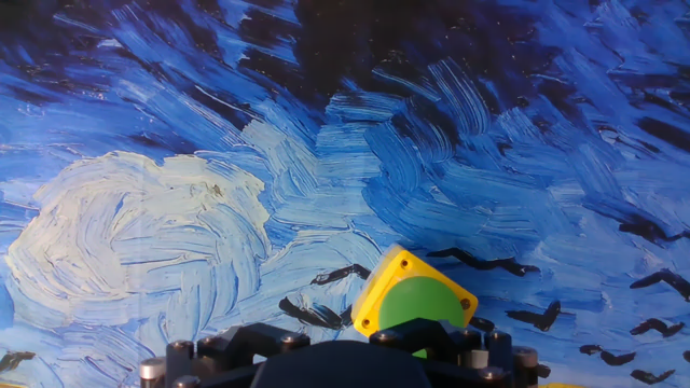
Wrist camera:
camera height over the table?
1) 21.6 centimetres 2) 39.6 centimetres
2
